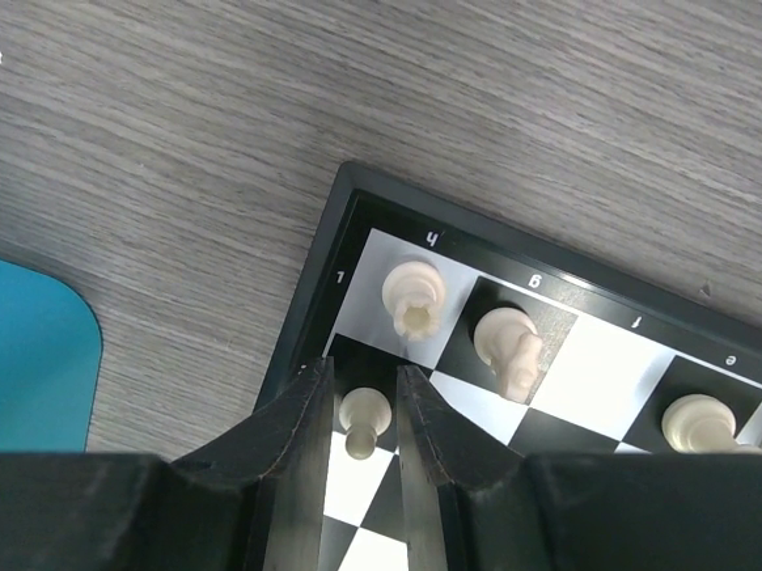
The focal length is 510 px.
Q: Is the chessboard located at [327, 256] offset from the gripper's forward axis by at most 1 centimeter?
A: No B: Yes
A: A
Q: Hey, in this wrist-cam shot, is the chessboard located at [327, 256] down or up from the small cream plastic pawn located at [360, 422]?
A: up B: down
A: A
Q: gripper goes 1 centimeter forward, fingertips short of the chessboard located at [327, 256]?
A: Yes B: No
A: A
